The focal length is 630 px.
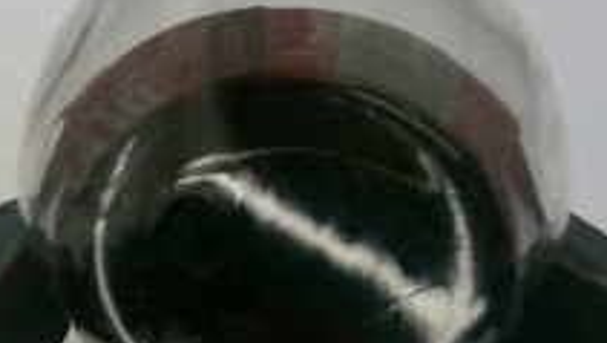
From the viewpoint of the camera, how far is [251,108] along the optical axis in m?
0.070

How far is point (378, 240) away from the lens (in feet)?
0.232

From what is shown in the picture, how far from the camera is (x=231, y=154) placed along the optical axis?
0.070m

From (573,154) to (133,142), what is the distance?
6.84 inches

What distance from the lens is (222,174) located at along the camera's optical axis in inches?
2.76

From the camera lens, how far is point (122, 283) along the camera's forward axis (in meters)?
0.069

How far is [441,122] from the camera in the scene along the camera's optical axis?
73 mm

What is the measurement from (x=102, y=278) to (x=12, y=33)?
20.3 centimetres

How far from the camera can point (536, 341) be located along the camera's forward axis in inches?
3.60

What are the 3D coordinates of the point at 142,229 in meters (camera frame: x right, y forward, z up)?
(-0.018, 0.070, -0.007)

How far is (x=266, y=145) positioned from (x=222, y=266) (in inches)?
0.56

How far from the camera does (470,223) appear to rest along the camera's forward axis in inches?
2.90

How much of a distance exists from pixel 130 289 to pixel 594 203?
0.544 feet

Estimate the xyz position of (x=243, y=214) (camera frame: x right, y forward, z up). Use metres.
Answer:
(-0.007, 0.070, -0.005)

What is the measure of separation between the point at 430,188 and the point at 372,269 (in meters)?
0.011

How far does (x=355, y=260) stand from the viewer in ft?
0.230

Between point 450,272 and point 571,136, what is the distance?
0.159 m

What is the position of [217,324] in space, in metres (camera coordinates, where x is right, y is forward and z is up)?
(-0.010, 0.068, -0.017)
